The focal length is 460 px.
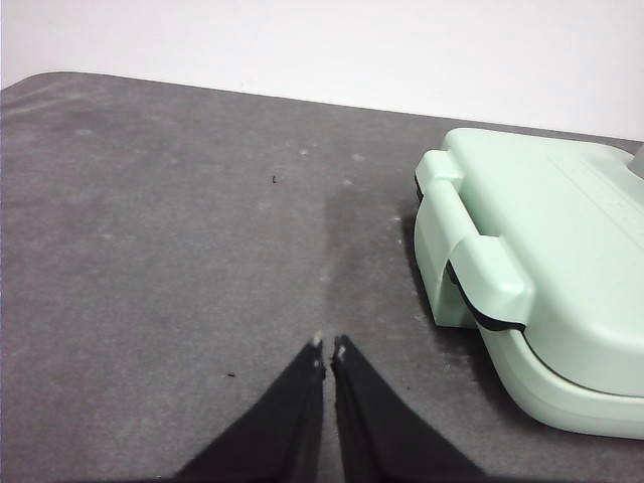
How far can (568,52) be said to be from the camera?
668mm

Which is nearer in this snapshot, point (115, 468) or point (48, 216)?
point (115, 468)

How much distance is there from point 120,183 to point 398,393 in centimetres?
30.4

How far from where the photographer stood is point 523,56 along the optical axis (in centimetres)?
66.8

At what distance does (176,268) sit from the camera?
0.323 metres

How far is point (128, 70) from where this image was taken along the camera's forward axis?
2.160 feet

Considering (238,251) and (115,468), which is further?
(238,251)

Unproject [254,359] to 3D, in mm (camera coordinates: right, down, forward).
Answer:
(-44, 68, 265)

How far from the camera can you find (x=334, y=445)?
0.228 m

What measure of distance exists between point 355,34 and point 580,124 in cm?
38.4

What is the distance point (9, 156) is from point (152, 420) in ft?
1.093

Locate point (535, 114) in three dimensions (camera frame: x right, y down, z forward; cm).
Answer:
(32.2, -20.0, 71.7)

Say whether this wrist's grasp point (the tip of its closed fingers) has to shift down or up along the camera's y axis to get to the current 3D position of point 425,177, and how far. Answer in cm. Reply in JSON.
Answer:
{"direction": "up", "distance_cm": 7.9}

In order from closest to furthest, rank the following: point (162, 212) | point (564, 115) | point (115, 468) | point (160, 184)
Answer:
point (115, 468)
point (162, 212)
point (160, 184)
point (564, 115)

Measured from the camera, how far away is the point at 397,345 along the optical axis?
0.950 feet

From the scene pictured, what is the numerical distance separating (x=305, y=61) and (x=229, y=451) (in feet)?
2.163

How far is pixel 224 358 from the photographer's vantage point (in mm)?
263

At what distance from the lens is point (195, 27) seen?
631mm

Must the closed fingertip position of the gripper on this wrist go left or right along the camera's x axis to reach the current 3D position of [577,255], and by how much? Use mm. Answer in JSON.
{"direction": "right", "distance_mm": 127}

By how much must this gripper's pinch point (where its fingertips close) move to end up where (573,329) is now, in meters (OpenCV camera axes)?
(0.105, 0.009, 0.077)

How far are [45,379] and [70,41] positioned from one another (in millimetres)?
570

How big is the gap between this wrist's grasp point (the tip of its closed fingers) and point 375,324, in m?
0.184

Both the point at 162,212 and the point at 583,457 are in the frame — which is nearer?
the point at 583,457

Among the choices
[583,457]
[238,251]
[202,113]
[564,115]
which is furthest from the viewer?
[564,115]

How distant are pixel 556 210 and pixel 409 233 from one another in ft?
0.468

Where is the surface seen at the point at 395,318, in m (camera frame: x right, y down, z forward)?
(0.045, 0.052, 0.310)

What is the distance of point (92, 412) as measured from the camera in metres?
0.225
